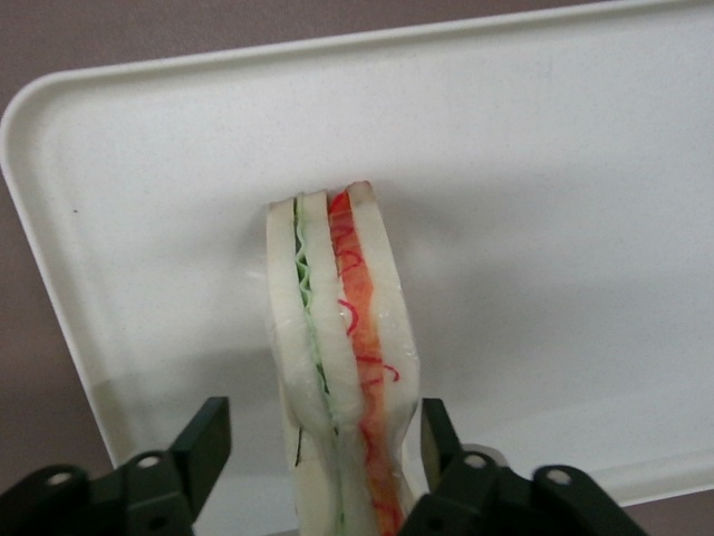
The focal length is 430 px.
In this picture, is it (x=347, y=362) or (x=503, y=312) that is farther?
(x=503, y=312)

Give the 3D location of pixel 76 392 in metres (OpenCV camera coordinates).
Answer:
(-0.141, 0.059, 0.214)

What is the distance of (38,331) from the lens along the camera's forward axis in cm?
20.3

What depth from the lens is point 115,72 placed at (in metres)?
0.169

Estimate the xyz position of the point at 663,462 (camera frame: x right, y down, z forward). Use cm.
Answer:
(18.7, 11.6, 26.5)

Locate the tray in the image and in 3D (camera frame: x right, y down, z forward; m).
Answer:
(557,168), at (0.094, -0.050, 0.205)

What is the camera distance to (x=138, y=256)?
19.6cm

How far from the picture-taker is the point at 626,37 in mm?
191

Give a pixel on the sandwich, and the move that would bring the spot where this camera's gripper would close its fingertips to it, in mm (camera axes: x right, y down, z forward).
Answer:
[340, 367], offset (6, -22, -22)

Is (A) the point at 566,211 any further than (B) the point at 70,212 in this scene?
Yes

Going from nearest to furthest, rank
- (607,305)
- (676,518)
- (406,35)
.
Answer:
(406,35) → (607,305) → (676,518)

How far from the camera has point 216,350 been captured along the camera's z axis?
213 mm

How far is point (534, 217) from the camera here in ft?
0.692

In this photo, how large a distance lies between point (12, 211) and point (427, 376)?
20.9 cm

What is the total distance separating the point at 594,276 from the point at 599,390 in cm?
7.0

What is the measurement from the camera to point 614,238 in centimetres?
21.9

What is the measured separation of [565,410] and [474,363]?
6.5 cm

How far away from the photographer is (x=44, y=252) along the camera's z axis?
0.607 feet

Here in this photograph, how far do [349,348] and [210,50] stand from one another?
0.443 feet
